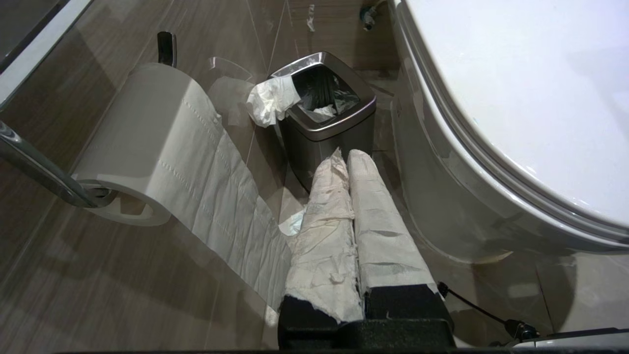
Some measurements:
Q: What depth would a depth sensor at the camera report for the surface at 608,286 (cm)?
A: ~66.7 cm
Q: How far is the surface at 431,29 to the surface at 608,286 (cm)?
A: ~65.9 cm
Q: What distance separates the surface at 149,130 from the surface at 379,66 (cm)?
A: ~105.8 cm
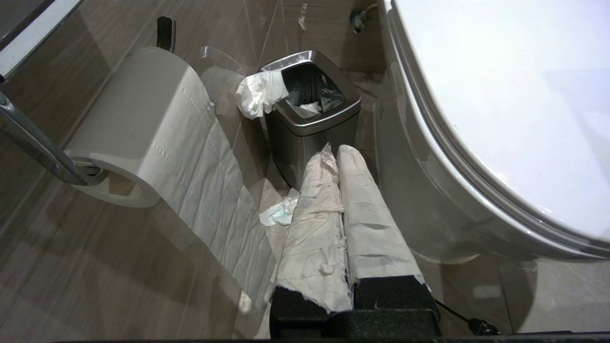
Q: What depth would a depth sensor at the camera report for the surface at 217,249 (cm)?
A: ~30.9 cm
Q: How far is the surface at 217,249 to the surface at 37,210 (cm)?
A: ~14.6 cm
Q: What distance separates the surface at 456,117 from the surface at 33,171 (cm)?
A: ~43.7 cm
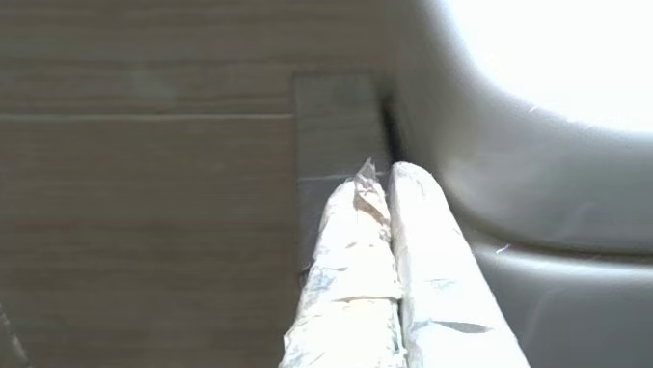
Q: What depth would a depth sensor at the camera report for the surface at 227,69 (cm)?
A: ~43.8 cm
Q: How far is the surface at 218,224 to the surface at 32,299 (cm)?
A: ~18.9 cm
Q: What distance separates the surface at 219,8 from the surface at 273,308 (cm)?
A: ~27.8 cm
